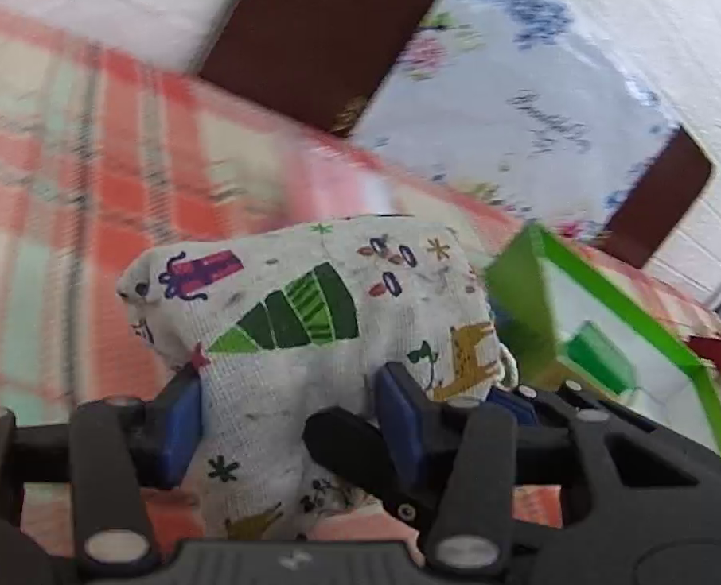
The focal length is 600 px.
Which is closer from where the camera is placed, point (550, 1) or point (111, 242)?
point (111, 242)

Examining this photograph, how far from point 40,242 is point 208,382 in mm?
167

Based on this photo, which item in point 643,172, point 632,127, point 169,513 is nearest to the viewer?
point 169,513

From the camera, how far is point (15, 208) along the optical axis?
248mm

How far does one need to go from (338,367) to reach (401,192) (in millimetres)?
430

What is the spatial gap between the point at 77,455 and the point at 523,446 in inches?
2.79

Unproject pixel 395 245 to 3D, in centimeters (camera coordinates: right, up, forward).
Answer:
(1.0, 1.3, 16.8)

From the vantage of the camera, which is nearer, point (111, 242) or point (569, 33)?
point (111, 242)

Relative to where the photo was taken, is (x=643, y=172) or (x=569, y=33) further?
(x=643, y=172)

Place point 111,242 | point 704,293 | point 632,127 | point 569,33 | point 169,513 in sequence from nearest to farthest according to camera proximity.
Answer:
point 169,513 < point 111,242 < point 569,33 < point 632,127 < point 704,293

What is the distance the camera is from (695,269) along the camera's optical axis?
115.7 cm

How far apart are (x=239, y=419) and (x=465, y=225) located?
0.49m

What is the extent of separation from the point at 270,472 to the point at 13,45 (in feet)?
1.22

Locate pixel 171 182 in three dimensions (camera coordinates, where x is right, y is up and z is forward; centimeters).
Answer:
(-11.6, 6.7, 34.8)

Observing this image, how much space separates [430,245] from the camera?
17.3 centimetres

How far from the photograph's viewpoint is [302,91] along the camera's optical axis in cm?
53.9

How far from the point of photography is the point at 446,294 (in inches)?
6.55

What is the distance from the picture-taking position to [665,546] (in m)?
0.06

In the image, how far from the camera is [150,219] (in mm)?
312

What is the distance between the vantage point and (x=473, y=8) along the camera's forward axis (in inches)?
20.74

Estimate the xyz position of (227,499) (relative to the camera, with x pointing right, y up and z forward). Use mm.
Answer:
(-30, -50, 132)

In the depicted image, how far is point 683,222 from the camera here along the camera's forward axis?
995 mm

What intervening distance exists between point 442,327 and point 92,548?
0.385 ft
